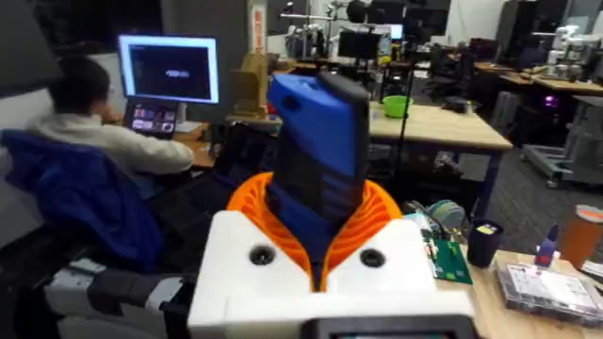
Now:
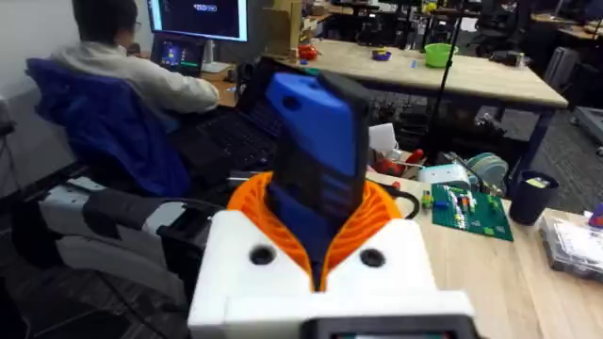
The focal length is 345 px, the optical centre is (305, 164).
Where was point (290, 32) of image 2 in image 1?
[259, 91]
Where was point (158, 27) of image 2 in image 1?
[131, 92]
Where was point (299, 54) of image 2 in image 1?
[267, 110]
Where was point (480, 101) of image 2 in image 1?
[437, 147]
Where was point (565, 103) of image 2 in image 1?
[510, 145]
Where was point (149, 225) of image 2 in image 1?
[151, 302]
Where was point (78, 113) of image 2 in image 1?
[51, 181]
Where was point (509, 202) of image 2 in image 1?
[466, 248]
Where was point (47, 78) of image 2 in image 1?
[22, 149]
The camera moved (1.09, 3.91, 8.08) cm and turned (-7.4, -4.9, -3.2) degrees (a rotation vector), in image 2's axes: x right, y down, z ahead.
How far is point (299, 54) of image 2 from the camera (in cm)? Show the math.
Match in image 1: (267, 110)
Lens distortion: small
Corrected for the turn = (267, 110) rotated by (7.4, 4.9, 3.2) degrees = (300, 62)
Shift in y = 62 − 54 = 8 px, too small to triangulate
Depth by eye ≈ 239.7 cm
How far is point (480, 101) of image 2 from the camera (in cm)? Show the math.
Match in image 1: (437, 147)
Lens distortion: small
Corrected for the turn = (437, 147) rotated by (7.4, 4.9, 3.2) degrees = (476, 109)
Shift in y = 109 − 101 = 8 px, too small to triangulate
Depth by eye ≈ 210.8 cm
